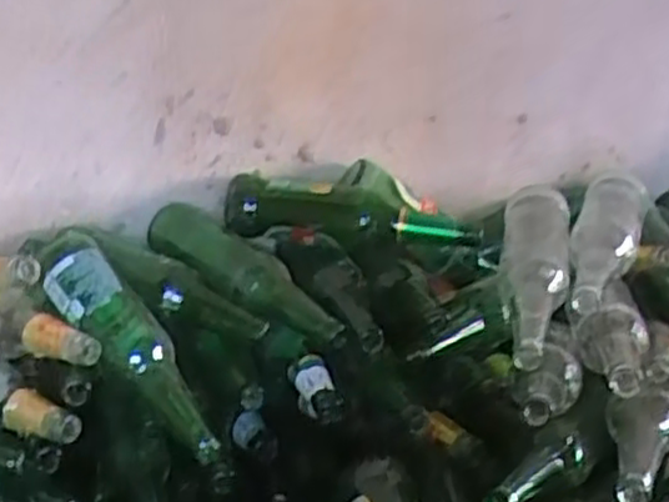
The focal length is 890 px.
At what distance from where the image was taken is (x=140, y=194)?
0.964 metres

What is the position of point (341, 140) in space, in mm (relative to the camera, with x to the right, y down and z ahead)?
(8, -124, 1004)

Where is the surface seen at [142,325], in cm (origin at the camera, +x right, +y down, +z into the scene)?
(-17.8, 6.9, 82.8)

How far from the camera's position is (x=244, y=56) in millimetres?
875

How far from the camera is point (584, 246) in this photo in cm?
91.7

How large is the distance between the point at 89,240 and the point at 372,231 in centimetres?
28.9

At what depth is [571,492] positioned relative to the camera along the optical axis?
0.793m

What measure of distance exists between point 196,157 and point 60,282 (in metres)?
0.215

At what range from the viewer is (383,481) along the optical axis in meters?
0.801

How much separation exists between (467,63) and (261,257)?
0.315m

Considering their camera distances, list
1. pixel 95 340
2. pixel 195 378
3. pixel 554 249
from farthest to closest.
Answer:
1. pixel 554 249
2. pixel 195 378
3. pixel 95 340

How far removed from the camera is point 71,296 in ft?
2.656

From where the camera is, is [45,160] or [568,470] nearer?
[568,470]

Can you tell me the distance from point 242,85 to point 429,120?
232mm

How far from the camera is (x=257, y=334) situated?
0.856 metres

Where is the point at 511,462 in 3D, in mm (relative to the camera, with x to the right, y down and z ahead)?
(171, 205, 868)

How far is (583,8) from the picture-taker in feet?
3.303

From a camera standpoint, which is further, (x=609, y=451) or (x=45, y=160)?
(x=45, y=160)

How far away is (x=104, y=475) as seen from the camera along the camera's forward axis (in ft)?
2.800

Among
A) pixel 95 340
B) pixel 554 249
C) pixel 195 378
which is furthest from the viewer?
pixel 554 249

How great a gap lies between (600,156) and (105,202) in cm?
60.3

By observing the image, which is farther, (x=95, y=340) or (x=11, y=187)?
(x=11, y=187)

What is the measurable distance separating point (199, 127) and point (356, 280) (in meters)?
0.230
